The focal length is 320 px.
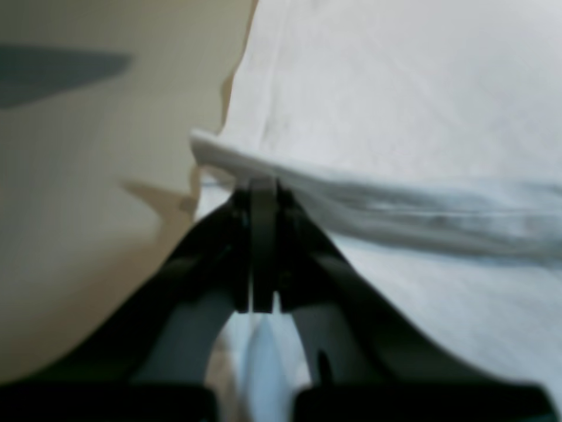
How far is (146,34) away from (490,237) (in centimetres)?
34.7

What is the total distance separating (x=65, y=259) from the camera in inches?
6.96

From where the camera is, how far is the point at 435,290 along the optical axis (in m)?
0.146

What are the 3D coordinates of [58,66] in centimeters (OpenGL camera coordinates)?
(-22.3, 14.5, -30.4)

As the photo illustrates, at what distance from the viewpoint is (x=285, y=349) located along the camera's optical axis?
13.7 cm

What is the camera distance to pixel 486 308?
13.9cm

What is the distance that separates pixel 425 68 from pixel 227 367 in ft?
0.757

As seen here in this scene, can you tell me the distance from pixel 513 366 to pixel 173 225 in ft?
0.557

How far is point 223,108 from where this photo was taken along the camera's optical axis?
0.237m

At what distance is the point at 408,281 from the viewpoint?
0.149 meters

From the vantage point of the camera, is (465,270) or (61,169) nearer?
(465,270)

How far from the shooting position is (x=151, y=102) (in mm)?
252

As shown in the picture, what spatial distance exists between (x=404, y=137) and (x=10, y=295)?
0.807 ft

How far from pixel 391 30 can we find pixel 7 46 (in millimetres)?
410

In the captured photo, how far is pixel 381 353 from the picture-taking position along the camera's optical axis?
0.055 m

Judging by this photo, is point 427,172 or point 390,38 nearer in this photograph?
point 427,172

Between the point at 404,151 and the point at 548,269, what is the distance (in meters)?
0.089

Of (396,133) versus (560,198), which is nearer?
(560,198)

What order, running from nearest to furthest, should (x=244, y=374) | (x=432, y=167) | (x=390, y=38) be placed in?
(x=244, y=374), (x=432, y=167), (x=390, y=38)

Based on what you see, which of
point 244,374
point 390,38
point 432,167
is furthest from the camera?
point 390,38

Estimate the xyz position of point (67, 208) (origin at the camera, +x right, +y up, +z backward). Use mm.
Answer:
(-139, 2, -198)

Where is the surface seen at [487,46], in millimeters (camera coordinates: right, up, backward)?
(148, 118, -237)

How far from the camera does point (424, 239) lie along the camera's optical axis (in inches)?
6.01
